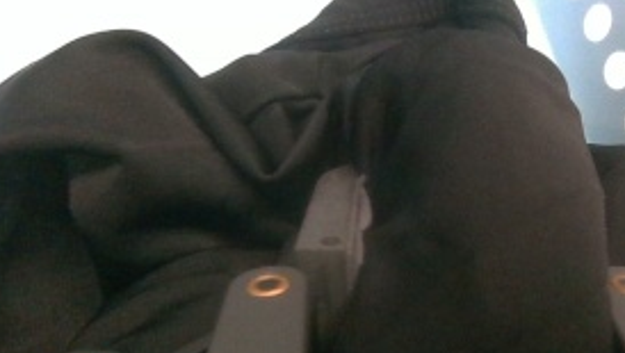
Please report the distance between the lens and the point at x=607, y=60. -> 0.117 m
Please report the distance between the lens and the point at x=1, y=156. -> 0.099 m
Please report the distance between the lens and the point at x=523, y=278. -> 0.059 m
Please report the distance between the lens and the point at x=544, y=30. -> 0.140 m
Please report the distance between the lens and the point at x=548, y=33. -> 0.138 m
